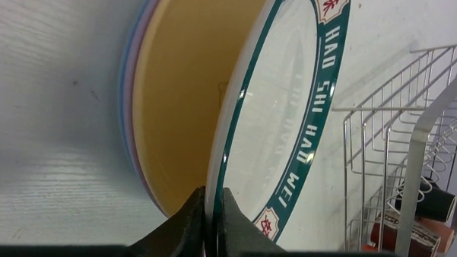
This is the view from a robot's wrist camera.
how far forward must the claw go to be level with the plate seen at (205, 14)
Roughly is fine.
0.10 metres
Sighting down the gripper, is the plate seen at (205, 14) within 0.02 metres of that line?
no
